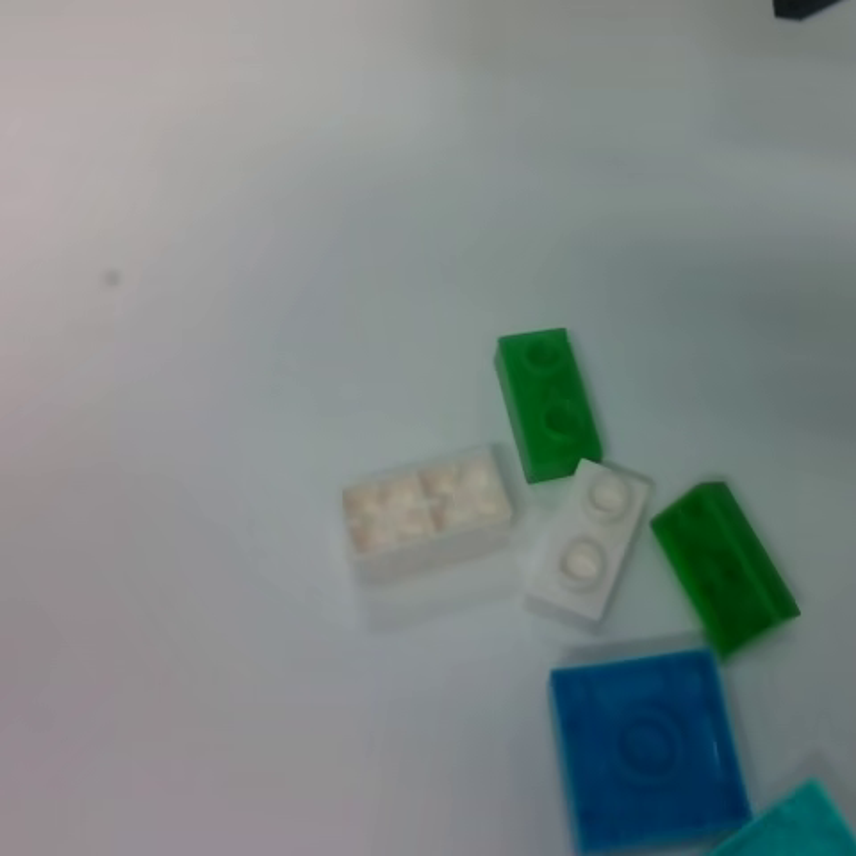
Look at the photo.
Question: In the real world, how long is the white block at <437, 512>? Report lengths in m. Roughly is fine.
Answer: 0.03 meters

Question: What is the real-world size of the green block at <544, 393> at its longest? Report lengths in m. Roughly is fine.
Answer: 0.03 meters

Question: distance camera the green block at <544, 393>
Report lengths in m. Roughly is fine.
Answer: 0.23 meters

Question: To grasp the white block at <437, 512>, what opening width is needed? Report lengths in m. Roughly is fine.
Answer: 0.02 meters

